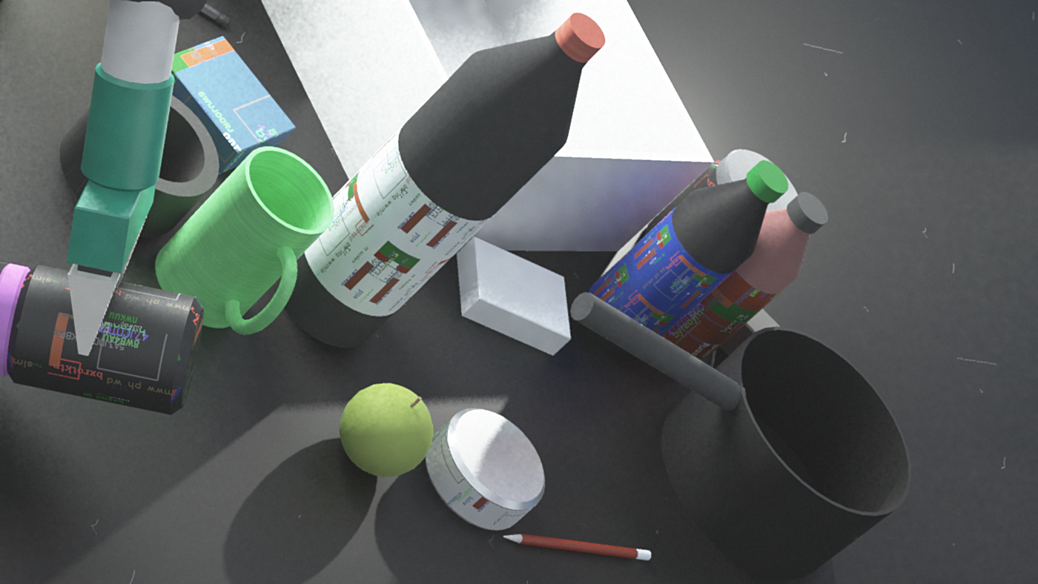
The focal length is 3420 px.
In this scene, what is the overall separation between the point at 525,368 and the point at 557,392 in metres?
0.03

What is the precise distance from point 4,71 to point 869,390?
720mm

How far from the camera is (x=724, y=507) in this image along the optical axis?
253.7cm

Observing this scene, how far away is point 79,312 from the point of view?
2079 mm

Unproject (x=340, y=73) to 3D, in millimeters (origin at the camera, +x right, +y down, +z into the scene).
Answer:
(-133, -163, 2546)

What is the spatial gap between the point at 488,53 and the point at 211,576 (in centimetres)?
39.8

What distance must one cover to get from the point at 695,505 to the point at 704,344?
15.3 cm

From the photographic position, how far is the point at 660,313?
8.466 ft

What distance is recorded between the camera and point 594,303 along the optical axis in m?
2.42

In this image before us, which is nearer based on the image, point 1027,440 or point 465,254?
point 465,254

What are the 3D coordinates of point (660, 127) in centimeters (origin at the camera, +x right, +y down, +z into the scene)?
(11.1, -12.8, 266.5)

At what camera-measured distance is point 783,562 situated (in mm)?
2559

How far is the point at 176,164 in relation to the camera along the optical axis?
7.855 ft

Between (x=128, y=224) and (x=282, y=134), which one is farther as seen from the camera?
(x=282, y=134)

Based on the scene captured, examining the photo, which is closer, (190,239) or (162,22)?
(162,22)

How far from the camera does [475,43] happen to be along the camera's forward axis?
2749 millimetres

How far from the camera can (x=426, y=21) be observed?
2.72m
